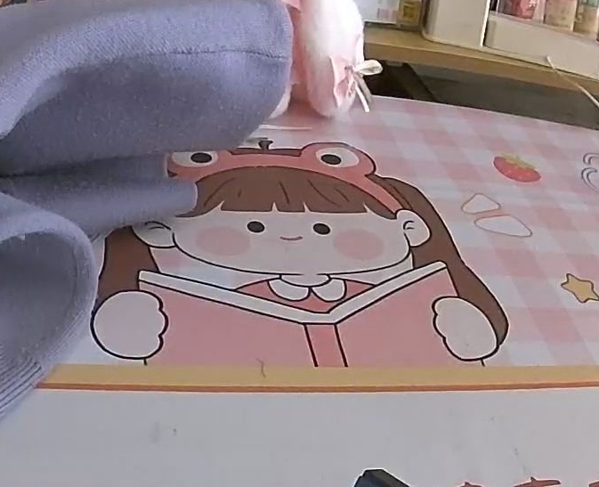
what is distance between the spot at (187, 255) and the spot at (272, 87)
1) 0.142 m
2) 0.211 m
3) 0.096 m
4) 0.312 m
3
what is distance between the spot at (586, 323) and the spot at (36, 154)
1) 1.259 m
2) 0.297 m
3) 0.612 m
2
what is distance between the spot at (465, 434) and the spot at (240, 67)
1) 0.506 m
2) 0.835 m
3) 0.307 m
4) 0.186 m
4
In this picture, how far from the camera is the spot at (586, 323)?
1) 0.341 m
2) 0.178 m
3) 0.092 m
1
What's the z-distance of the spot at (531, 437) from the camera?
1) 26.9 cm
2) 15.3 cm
1
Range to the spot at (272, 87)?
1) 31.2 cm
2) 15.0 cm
1
